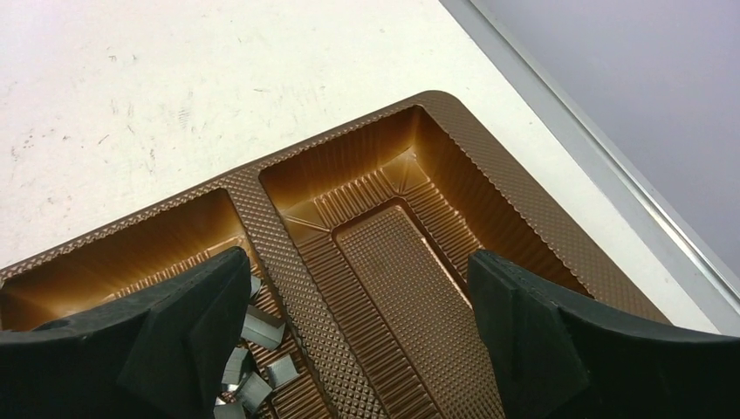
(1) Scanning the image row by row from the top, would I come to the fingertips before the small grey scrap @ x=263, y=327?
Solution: Yes.
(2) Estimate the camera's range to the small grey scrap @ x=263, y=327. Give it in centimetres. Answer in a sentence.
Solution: It's 17.5 cm away.
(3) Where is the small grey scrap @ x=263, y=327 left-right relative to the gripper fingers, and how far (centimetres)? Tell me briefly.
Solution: Something like 4.5 cm left.
